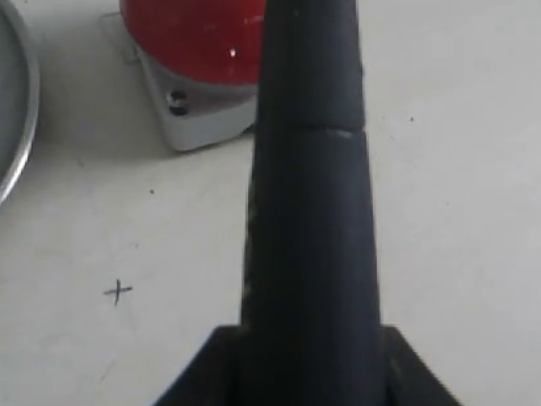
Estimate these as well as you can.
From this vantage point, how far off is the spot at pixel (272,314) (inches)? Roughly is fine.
approximately 4 inches

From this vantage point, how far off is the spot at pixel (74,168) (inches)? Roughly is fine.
approximately 11 inches

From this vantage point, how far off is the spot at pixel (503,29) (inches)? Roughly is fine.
approximately 13 inches

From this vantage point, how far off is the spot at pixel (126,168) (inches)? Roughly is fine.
approximately 11 inches

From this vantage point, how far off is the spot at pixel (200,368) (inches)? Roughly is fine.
approximately 4 inches

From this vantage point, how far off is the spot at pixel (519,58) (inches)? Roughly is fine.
approximately 13 inches

